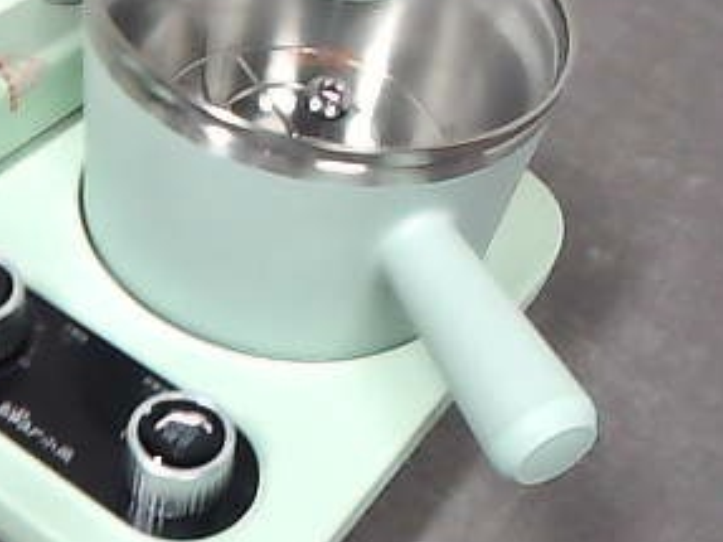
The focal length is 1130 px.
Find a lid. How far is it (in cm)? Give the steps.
Pixel: (318, 16)
Edges: (89, 15), (565, 15)
Size in the image = 565 - 89 = 476 px
Actual size ≈ 15.7 cm
Distance from the camera = focal length · actual size / size in the image = 1130 · 15.7 / 476 = 37.3 cm
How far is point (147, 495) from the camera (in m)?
0.34
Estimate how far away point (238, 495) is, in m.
0.35
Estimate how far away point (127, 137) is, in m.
0.35
